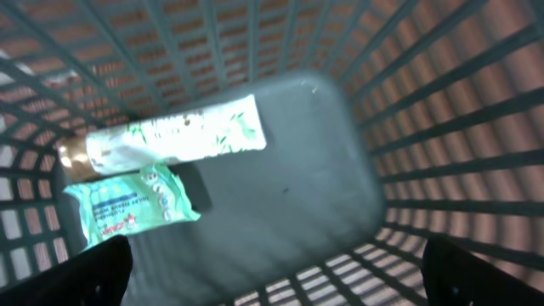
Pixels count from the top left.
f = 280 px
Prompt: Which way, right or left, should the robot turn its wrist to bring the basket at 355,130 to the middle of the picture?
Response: right

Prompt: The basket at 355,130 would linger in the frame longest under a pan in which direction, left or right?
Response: right

